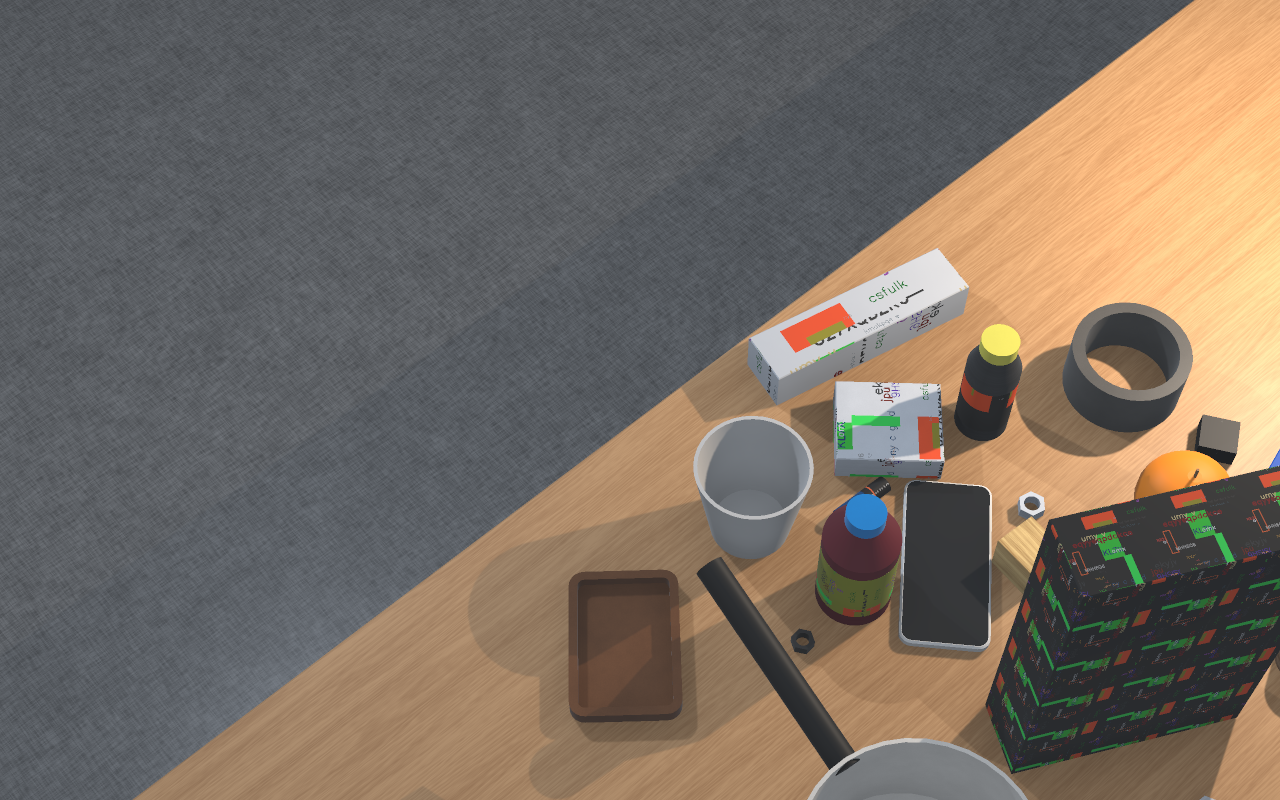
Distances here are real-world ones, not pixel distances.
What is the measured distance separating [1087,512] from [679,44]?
1.962m

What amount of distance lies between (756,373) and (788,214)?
4.219 ft

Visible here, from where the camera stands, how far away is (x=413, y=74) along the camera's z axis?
2.972 m

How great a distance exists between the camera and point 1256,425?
1523 millimetres

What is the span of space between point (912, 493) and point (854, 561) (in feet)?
0.490

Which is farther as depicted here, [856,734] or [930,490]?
[930,490]

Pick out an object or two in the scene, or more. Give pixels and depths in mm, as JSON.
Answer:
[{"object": "nut", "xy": [802, 634], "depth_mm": 1424}, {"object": "bottle", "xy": [858, 561], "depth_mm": 1356}]

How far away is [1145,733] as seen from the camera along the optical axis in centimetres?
136.4

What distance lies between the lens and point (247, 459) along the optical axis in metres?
2.592

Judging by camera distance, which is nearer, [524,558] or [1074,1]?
[524,558]

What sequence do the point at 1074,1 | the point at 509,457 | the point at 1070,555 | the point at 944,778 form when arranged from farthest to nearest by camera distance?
the point at 1074,1 > the point at 509,457 > the point at 944,778 > the point at 1070,555

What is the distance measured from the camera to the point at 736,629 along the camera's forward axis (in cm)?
131.4

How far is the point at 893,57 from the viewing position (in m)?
2.972

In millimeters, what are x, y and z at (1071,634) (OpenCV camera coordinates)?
(270, 147, 1166)

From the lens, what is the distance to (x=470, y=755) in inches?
54.41

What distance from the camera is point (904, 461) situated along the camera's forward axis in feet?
4.857

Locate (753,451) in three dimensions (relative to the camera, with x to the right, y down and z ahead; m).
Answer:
(0.089, 0.040, 1.459)

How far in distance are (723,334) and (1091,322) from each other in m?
1.194
